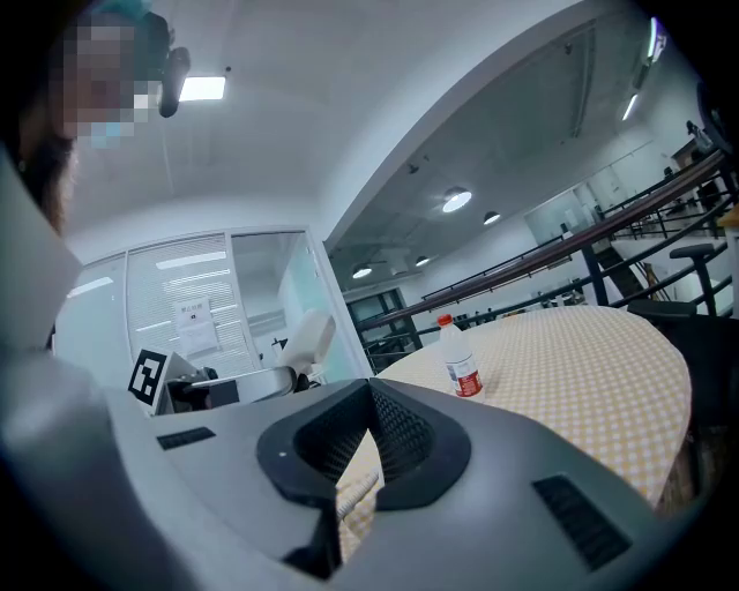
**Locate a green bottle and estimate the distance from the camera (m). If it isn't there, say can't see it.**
can't see it

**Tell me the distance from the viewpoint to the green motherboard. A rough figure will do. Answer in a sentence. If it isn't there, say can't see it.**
can't see it

**What's the distance from my viewpoint to the bottle? A rough figure will do. Answer in a sentence. If it isn't there, say can't see it.**
In camera coordinates, the bottle has a depth of 0.3 meters.

**Length of the straight line joining the spot at (517, 322) and the spot at (473, 246)? A rough figure will do. Answer in a sentence.**
The Euclidean distance from the spot at (517, 322) to the spot at (473, 246) measures 5.9 meters.

